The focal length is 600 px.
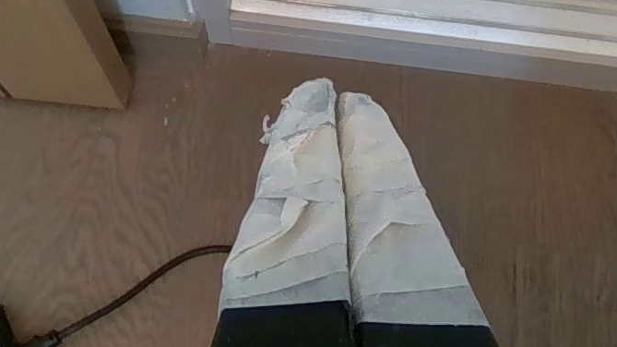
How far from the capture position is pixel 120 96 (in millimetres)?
722

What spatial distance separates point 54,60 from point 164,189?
201 mm

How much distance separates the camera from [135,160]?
2.439 feet

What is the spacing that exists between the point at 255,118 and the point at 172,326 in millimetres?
274

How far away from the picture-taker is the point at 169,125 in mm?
764

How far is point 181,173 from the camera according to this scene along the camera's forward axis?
0.741 meters

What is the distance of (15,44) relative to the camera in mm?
611

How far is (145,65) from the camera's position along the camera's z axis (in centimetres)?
79.3

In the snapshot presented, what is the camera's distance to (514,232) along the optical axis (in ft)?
2.435

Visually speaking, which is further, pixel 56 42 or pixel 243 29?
pixel 243 29

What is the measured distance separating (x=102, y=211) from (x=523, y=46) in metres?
0.562

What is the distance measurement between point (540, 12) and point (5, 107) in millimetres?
710

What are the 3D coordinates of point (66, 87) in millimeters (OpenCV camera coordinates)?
(-292, -104, 698)

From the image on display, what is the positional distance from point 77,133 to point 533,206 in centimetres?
58.1

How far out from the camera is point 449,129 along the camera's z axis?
786mm

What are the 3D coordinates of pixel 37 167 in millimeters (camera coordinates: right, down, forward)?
(-342, -8, 733)

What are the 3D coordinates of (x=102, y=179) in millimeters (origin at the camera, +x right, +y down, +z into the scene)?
(-257, 7, 732)

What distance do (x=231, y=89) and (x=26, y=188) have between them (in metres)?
0.288

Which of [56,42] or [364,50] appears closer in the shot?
[56,42]

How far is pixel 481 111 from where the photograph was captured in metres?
0.798
